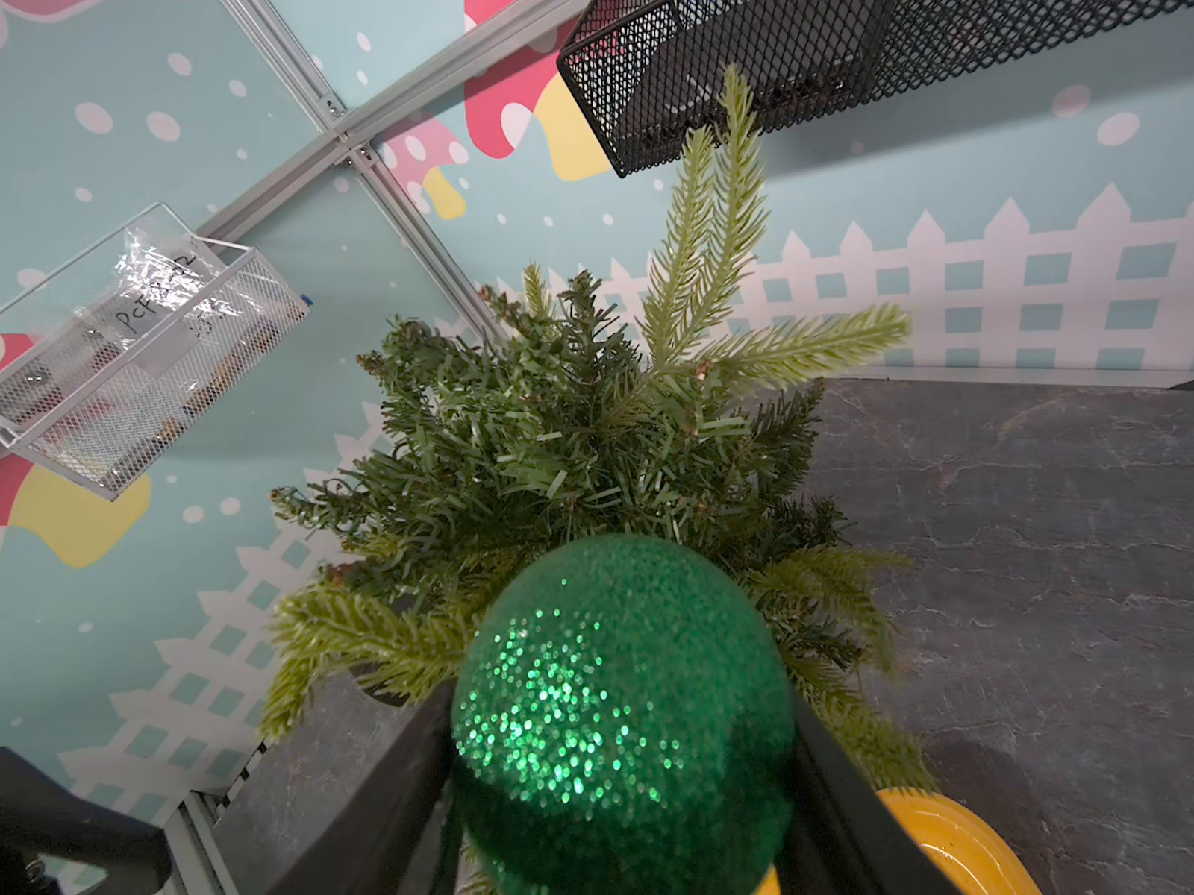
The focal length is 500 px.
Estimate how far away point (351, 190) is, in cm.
74.2
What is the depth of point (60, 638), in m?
0.542
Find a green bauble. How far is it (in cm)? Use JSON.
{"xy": [624, 729], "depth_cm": 7.1}
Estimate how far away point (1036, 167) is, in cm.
39.4
